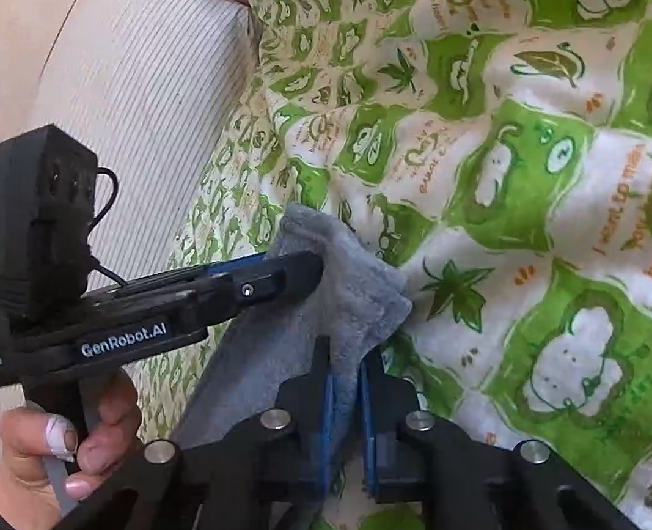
Point to a white ribbed cushion, then give the depth in inches.
<152, 90>, 18.4 inches
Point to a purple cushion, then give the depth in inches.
I can't spot any purple cushion.
So how far is point <480, 59> from point <588, 126> (inches)?
roughly 2.3 inches
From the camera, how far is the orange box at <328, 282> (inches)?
I don't see any orange box in this image.
